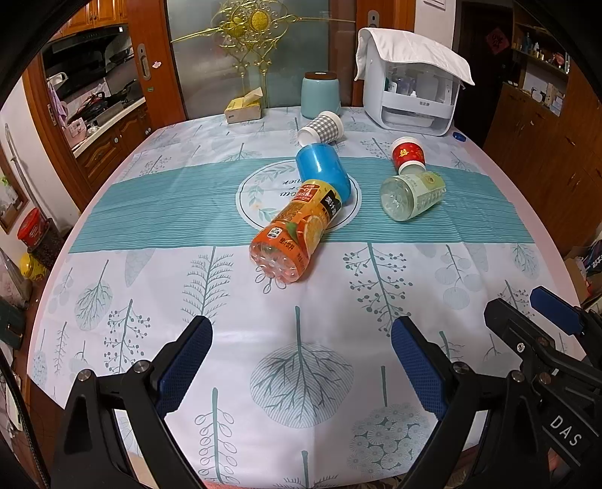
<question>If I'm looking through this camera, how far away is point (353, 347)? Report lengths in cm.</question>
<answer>21.9 cm</answer>
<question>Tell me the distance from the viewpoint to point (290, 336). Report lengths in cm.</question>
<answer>22.8 cm</answer>
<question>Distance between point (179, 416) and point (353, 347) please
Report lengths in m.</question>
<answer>0.197 m</answer>
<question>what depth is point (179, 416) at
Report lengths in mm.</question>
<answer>171 mm</answer>
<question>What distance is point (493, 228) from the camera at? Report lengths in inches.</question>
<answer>12.5 in</answer>
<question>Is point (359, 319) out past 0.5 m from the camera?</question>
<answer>No</answer>
